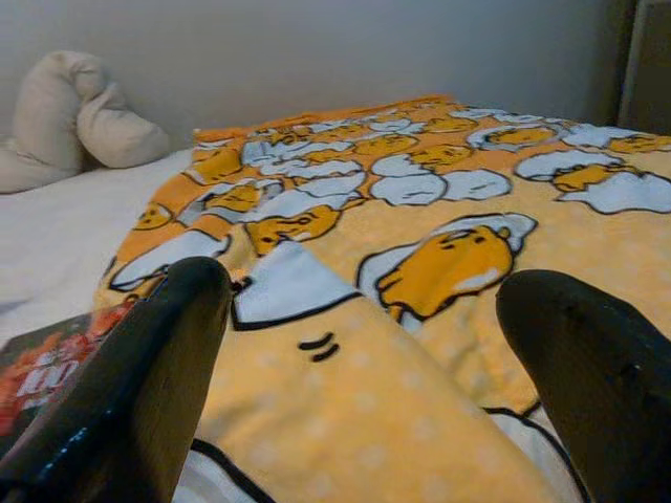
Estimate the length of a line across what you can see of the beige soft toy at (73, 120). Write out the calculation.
Actual span ≈ 26.2 cm
Endpoints: (59, 52), (82, 158)
Span in the image = √((82 - 59)² + (158 - 52)²) = 108 px
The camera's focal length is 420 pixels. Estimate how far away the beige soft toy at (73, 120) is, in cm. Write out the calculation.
Distance = focal length · actual span / span in the image = 420 · 26.2 / 108 = 101.9 cm
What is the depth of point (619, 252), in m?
0.378
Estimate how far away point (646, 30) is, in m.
1.253
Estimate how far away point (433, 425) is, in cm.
21.2
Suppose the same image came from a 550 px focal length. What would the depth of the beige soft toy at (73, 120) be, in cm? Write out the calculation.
Distance = focal length · actual span / span in the image = 550 · 26.2 / 108 = 133.4 cm
